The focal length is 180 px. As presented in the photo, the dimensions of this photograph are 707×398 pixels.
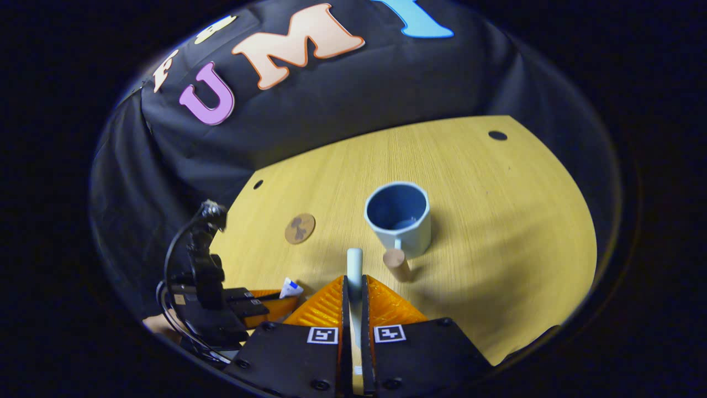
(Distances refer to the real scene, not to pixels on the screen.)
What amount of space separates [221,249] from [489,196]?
0.741 m

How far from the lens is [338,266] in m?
0.287

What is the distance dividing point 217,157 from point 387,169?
69.3 centimetres

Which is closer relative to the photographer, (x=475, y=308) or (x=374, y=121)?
(x=475, y=308)

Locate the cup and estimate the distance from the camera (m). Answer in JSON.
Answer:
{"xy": [399, 216], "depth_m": 0.282}

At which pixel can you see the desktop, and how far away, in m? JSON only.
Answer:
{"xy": [497, 210], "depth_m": 0.231}

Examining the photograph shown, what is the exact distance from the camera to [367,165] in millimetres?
463

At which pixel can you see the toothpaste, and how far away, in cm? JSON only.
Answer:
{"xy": [290, 288], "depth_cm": 25.6}

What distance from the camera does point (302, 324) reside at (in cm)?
6.8

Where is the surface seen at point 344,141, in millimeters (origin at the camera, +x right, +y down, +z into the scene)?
(-35, -258, 621)

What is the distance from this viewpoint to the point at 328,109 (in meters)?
0.493

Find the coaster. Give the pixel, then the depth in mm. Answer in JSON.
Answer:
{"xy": [300, 228], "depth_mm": 381}

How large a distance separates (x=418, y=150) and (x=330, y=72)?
1.198 feet

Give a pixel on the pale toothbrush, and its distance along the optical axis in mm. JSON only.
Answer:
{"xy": [354, 266], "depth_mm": 135}

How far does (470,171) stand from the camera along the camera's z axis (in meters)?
0.311

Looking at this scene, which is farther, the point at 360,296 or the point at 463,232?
the point at 463,232

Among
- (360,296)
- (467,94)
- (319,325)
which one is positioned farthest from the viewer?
(467,94)

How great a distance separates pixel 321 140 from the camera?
601 millimetres

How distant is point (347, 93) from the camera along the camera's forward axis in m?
0.442

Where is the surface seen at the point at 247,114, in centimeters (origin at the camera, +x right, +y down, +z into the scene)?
(-39.2, -37.0, 49.0)

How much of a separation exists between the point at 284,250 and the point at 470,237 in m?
0.361

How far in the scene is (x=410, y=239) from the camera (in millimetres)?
192
